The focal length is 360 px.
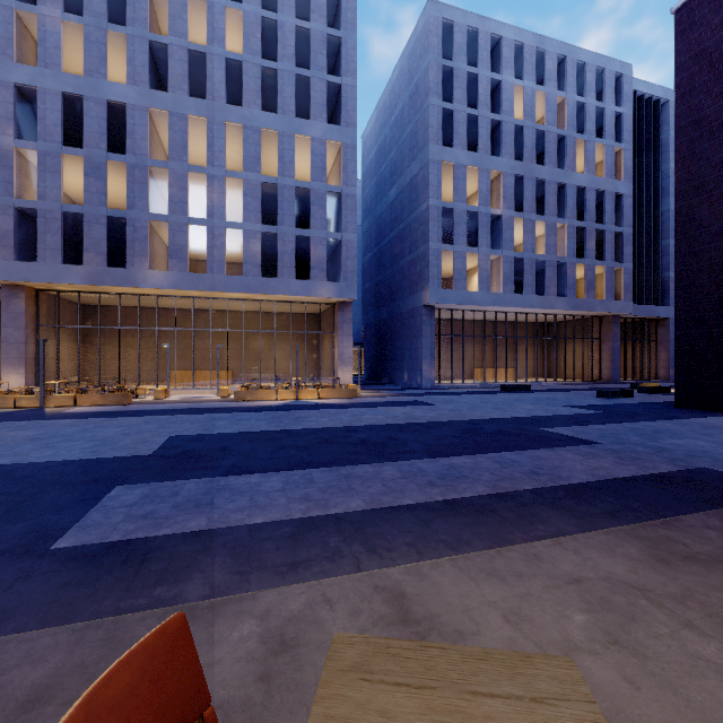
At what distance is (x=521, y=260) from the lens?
92.3ft

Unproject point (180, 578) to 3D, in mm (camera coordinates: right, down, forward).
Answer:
(-1625, 1949, 3240)

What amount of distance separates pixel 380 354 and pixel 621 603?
32206mm

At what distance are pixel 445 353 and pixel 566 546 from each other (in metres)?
31.9

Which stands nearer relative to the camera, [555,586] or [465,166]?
[555,586]

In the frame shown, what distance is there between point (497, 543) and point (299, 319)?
27751 mm

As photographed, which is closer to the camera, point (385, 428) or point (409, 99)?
point (385, 428)

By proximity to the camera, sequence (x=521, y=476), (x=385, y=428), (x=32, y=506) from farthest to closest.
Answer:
(x=385, y=428) > (x=521, y=476) > (x=32, y=506)

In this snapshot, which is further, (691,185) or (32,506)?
(691,185)

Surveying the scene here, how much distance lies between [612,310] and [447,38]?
24.6 metres

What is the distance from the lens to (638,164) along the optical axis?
32844mm

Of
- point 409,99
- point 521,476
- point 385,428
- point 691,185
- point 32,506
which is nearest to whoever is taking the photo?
point 32,506

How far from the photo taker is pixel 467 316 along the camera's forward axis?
3288 cm

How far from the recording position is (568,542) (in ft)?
10.1

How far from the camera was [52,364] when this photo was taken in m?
21.8

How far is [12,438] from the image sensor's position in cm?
910

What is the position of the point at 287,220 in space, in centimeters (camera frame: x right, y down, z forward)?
(-454, -863, 2217)

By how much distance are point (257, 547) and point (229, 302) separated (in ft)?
76.0

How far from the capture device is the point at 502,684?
87 centimetres

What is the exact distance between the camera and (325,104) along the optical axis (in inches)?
901

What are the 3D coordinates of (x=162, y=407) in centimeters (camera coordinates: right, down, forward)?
(-850, 195, 1541)

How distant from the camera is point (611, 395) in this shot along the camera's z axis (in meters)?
19.3

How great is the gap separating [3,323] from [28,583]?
22.6m
